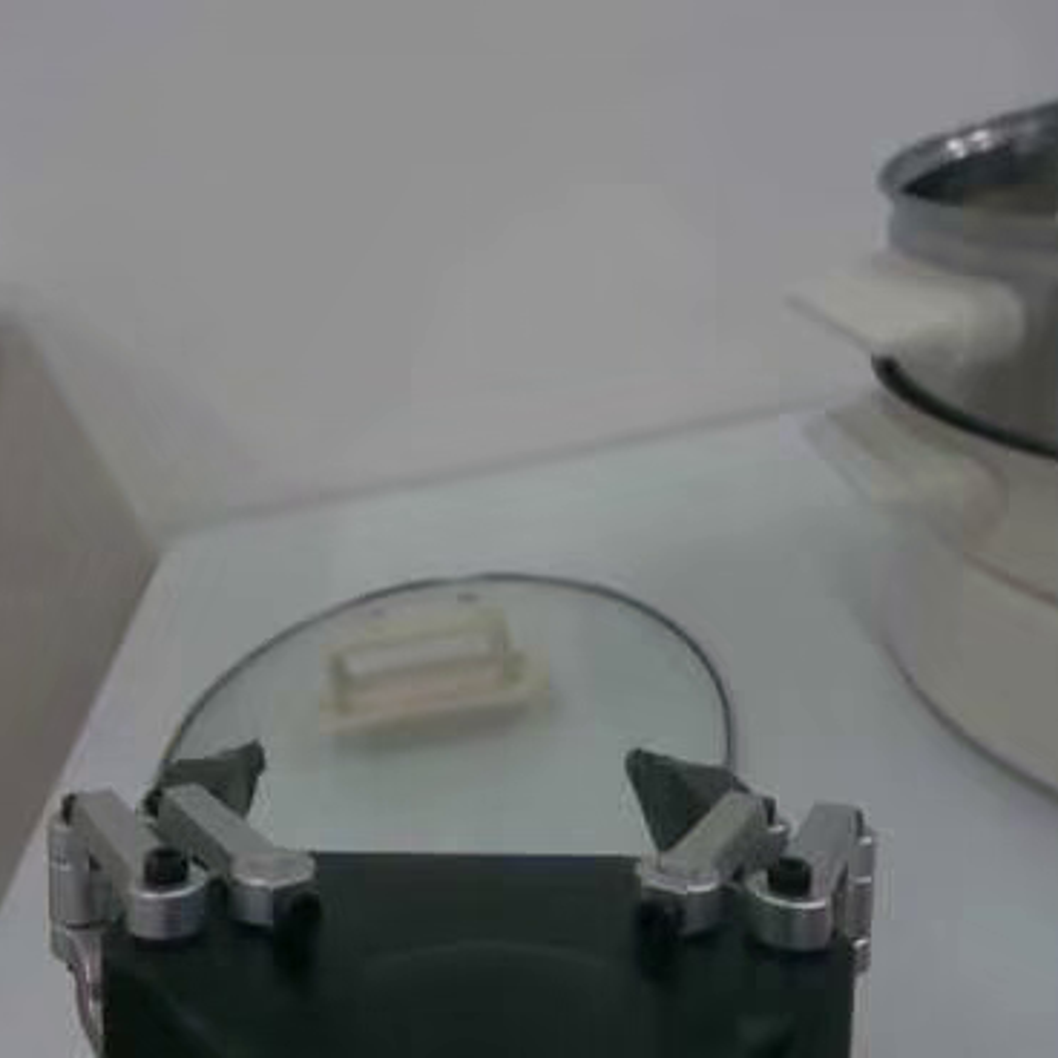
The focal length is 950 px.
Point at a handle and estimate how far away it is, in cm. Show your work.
Location: (918, 314)
Edges: (810, 283), (1020, 344)
Size in the image = √((1020 - 810)² + (344 - 283)²) = 219 px
True size ≈ 7.7 cm
Distance = focal length · true size / size in the image = 950 · 7.7 / 219 = 33.4 cm
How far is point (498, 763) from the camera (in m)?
0.441
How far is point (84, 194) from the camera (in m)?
0.646
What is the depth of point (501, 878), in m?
0.163
